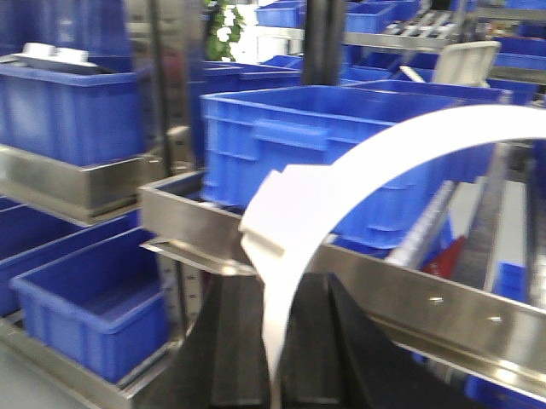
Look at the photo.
Q: Locate a shelf rail and estimate the distance from the camera (meters). Answer in JSON.
A: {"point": [426, 298], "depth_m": 0.489}
